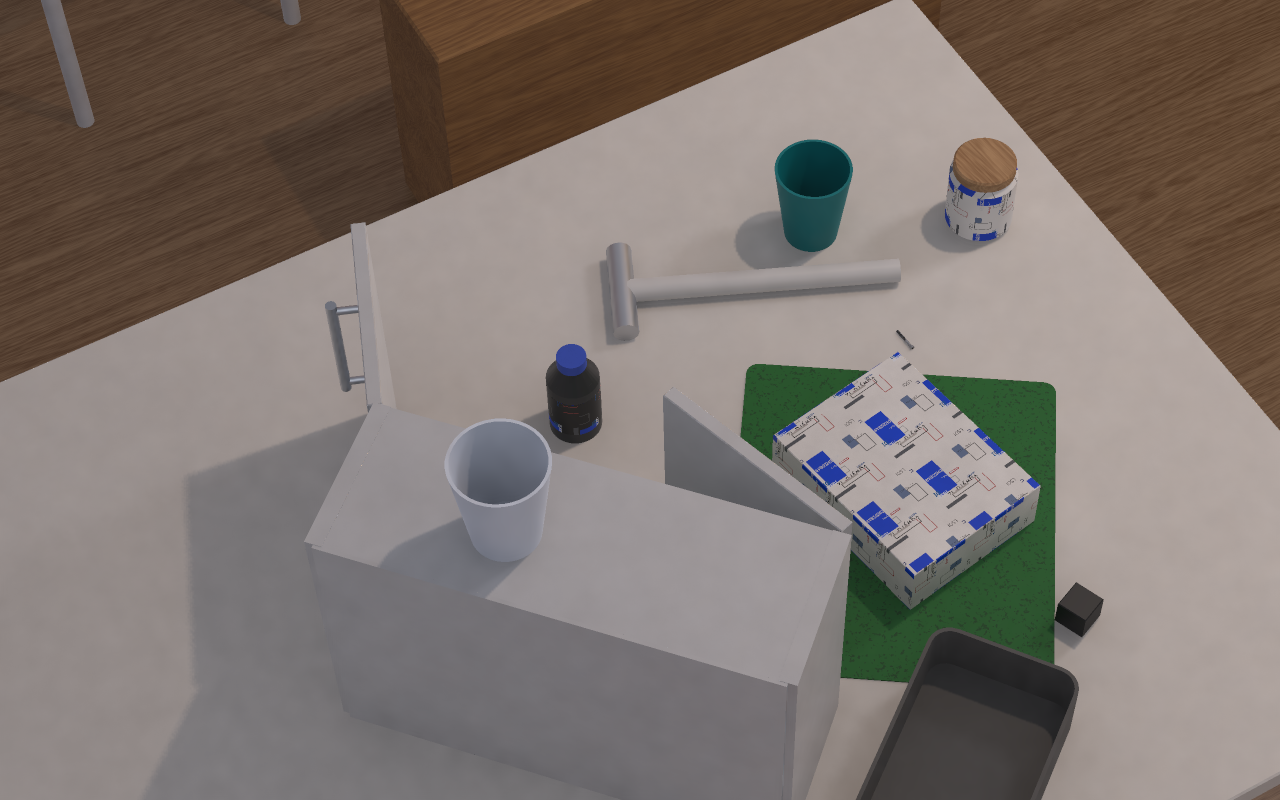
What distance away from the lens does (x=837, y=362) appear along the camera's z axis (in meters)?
2.720

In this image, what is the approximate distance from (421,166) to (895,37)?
1146 mm

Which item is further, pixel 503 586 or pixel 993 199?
pixel 993 199

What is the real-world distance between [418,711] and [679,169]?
0.741 meters

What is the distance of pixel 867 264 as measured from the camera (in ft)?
9.059

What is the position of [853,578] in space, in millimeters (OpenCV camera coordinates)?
(208, 174, 2566)

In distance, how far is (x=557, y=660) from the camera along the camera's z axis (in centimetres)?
225.9

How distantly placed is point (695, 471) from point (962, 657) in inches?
12.88

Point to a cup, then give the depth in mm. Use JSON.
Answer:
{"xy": [812, 192], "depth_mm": 2814}

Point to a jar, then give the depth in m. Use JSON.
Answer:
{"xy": [981, 189], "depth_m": 2.737}

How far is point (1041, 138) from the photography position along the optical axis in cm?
411.5

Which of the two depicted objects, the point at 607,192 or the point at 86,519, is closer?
the point at 86,519

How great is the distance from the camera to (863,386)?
262.1cm

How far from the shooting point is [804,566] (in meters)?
2.227

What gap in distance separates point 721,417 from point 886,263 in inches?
9.87

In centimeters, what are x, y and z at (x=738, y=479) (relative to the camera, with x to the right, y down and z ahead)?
(8.7, 7.0, 232.9)

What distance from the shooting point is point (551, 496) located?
227.4cm

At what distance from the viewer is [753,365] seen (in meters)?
2.718

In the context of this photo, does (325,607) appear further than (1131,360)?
No
